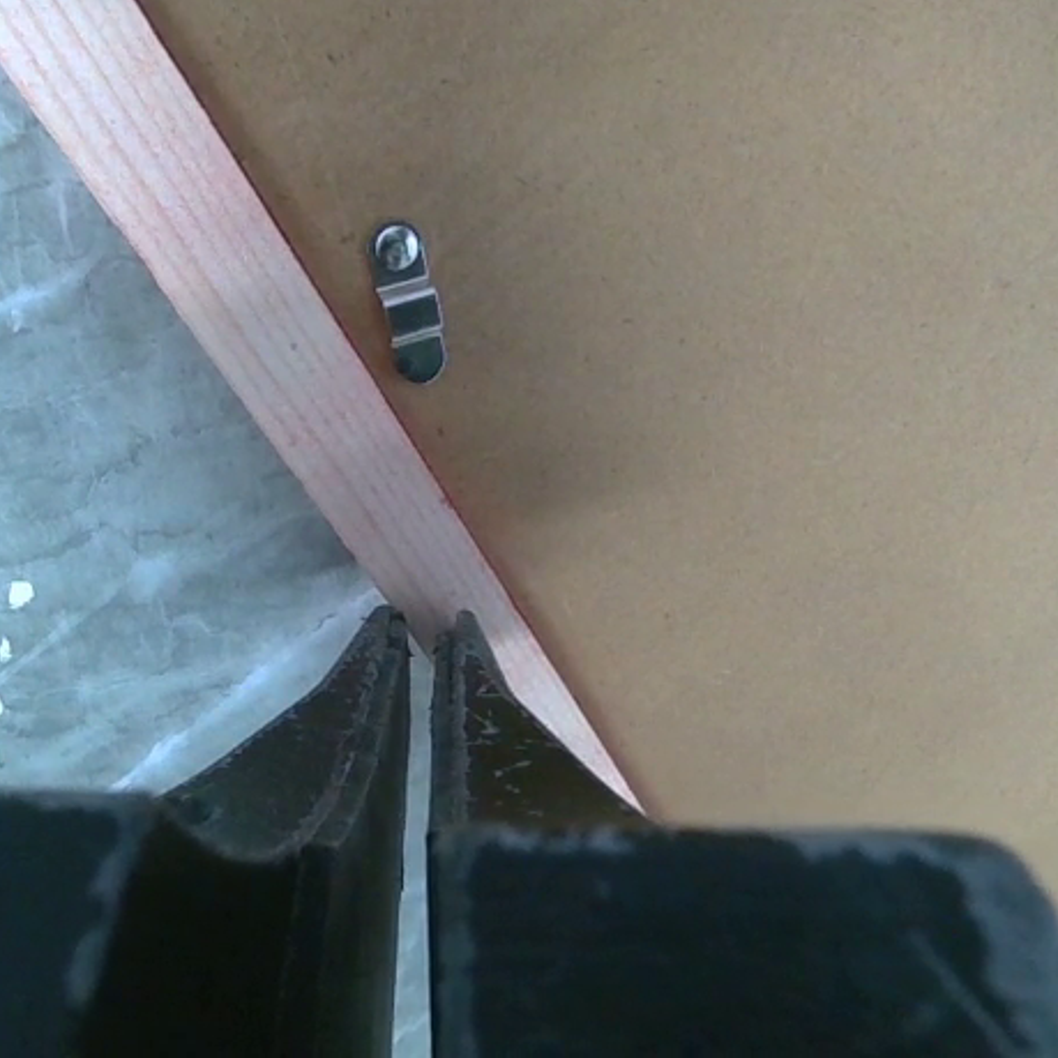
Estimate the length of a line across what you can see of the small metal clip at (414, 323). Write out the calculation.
Actual size ≈ 2.2 cm
Edge pixels: (389, 222), (429, 381)
Apparent size = √((429 - 389)² + (381 - 222)²) = 164 px
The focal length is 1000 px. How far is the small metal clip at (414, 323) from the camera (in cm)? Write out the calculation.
Distance = focal length · actual size / apparent size = 1000 · 2.2 / 164 = 13.4 cm
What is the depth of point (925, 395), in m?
0.175
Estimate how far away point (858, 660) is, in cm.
20.0
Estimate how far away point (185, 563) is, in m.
0.154
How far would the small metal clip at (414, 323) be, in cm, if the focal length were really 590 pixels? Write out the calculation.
Distance = focal length · actual size / apparent size = 590 · 2.2 / 164 = 7.9 cm
